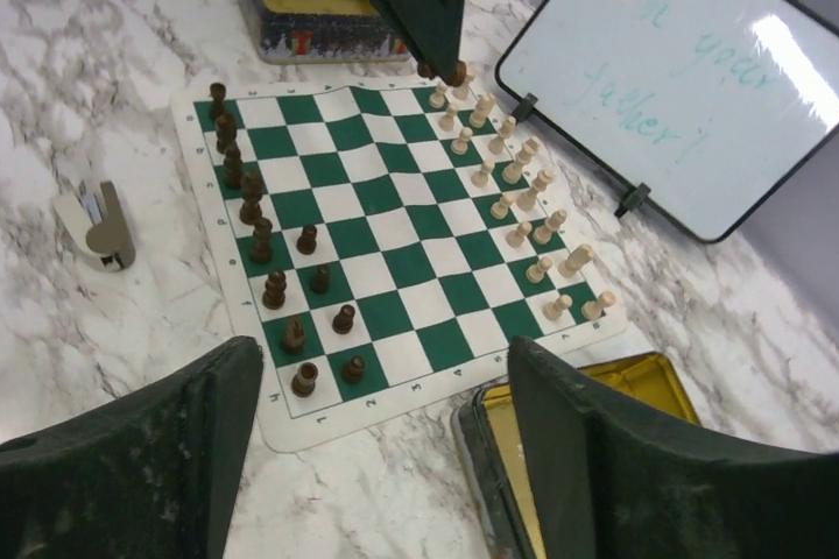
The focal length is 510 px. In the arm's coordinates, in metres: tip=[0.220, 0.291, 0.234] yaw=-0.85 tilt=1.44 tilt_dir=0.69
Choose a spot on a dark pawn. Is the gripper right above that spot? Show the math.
Dark pawn: at (305, 239)
Where the gripper would land: (302, 484)
Gap right in the picture ≈ -0.018 m
Gap up in the picture ≈ 0.175 m
Picture right, in the arm's axes = (cos(yaw), sin(yaw)) = (cos(-0.85), sin(-0.85)) = (0.660, -0.751)
Picture up, in the arm's axes = (-sin(yaw), cos(yaw)) = (0.751, 0.660)
Move = gap right · picture right + gap up · picture up = -0.018 · (0.660, -0.751) + 0.175 · (0.751, 0.660) = (0.120, 0.129) m
Goal = tip + move = (0.220, 0.291) + (0.120, 0.129) = (0.340, 0.420) m
Distance to move = √(0.120² + 0.129²) = 0.176 m
Lined up (within 0.02 m)? 0.176 ≥ 0.02, so no
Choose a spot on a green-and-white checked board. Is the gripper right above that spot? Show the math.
Green-and-white checked board: at (344, 142)
Where the gripper would land: (302, 484)
Gap right in the picture ≈ 0.007 m
Gap up in the picture ≈ 0.300 m
Picture right, in the arm's axes = (cos(yaw), sin(yaw)) = (cos(-0.85), sin(-0.85)) = (0.660, -0.751)
Picture up, in the arm's axes = (-sin(yaw), cos(yaw)) = (0.751, 0.660)
Move = gap right · picture right + gap up · picture up = 0.007 · (0.660, -0.751) + 0.300 · (0.751, 0.660) = (0.230, 0.193) m
Goal = tip + move = (0.220, 0.291) + (0.230, 0.193) = (0.450, 0.484) m
Distance to move = √(0.230² + 0.193²) = 0.300 m
Lined up (within 0.02 m)? 0.300 ≥ 0.02, so no
